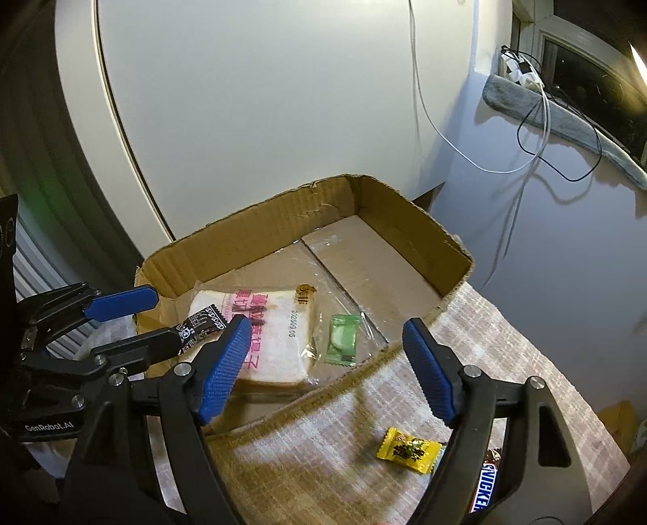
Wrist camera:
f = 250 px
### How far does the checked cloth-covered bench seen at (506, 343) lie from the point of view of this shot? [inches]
7.3 in.

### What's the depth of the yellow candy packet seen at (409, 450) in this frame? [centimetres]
13.1 cm.

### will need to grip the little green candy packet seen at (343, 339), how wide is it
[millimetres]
24 mm.

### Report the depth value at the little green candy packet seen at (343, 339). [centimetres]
20.0 cm.

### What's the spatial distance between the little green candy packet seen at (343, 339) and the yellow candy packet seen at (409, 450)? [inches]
4.3 in.

